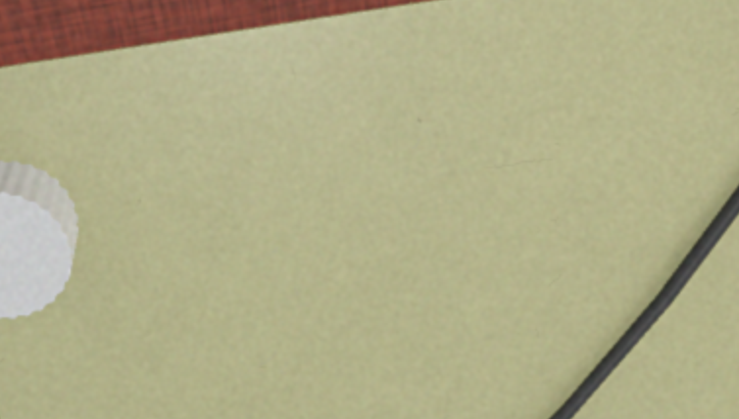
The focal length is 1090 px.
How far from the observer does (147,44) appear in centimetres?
36.8

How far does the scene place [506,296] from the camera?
0.430 m

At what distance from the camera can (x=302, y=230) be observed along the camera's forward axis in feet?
1.327

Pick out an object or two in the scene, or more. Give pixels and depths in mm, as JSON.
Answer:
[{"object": "cap", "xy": [4, 239], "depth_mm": 357}]

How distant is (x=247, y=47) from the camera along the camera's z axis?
1.223ft

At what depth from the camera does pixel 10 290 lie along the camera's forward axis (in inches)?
14.37

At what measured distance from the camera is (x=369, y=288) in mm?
419

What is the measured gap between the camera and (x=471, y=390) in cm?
44.6
